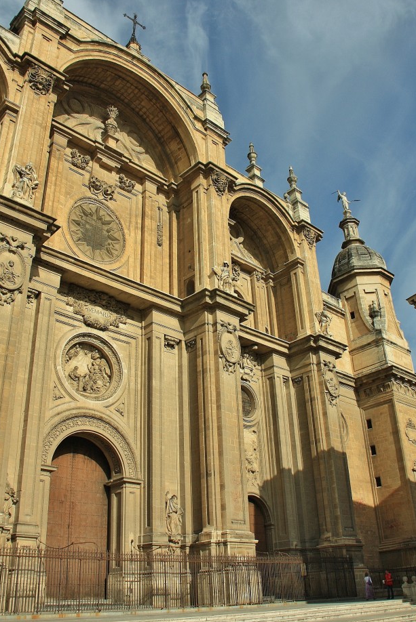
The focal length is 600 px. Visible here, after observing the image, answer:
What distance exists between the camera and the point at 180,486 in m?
18.3

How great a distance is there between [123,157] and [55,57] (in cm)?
403

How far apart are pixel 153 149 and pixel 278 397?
11.0m

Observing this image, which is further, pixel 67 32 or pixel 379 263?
pixel 379 263

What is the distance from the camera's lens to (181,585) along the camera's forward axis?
51.2 ft

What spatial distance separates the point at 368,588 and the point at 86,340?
1226cm

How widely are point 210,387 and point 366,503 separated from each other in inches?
495

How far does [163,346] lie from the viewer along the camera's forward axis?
19779 millimetres

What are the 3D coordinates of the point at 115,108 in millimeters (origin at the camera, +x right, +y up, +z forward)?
(-3514, 7741, 22892)

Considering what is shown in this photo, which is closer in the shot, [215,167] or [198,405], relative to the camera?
[198,405]

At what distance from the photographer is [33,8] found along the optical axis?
20.0m

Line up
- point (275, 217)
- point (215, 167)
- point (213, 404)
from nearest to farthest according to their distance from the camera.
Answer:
1. point (213, 404)
2. point (215, 167)
3. point (275, 217)

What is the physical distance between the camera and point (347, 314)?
32935mm

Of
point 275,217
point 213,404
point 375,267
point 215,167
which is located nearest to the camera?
point 213,404

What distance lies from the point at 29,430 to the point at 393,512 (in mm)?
18381

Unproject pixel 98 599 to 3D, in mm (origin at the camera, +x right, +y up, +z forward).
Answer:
(-2741, -7245, 15359)

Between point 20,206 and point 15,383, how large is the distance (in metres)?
4.51

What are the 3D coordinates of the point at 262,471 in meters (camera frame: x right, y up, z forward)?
(1.97, -5.82, 22.05)

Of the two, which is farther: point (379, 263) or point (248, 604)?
point (379, 263)

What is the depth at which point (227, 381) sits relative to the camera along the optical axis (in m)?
19.2

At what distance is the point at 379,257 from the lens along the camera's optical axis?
3512cm

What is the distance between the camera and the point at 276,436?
893 inches

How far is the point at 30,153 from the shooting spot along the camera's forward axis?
17257mm
